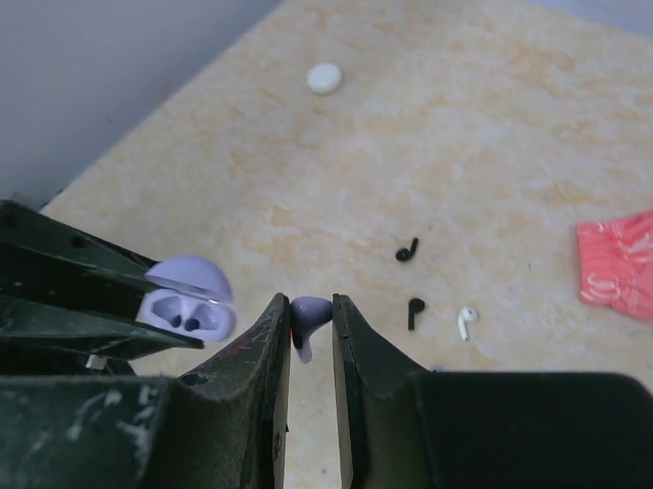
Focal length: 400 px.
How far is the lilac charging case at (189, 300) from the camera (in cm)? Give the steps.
True span ~ 4.1 cm
Opposite edges: (184, 334), (197, 256)
Span in the image = sqrt((197 - 184)**2 + (334 - 256)**2) = 79 px
Depth = focal length * true span / span in the image = 400 * 4.1 / 79 = 20.8 cm
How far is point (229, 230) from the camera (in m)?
0.498
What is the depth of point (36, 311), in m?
0.204
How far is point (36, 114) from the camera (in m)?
0.586
